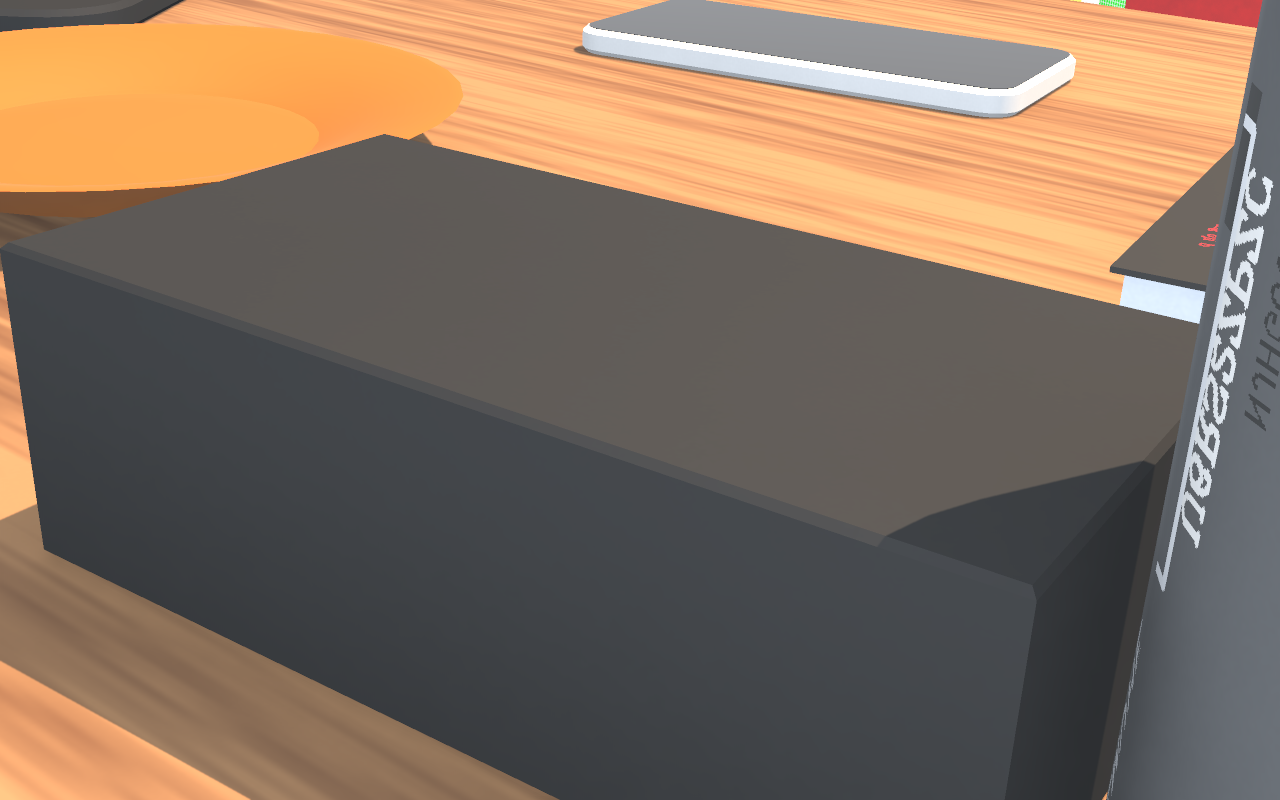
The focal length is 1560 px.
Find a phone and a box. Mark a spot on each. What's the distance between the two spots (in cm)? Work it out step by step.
Phone: pixel (836, 55), depth ~ 47.4 cm
Box: pixel (611, 475), depth ~ 14.5 cm
Gap in the image plane ~ 12.8 cm
Depth gap = 47.4 - 14.5 = 32.9 cm
Distance = sqrt(gap in the image plane**2 + depth gap**2) = sqrt(12.8**2 + 32.9**2) = 35.3 cm
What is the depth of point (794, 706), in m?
0.142
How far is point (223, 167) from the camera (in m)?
0.361
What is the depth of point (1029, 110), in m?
0.453
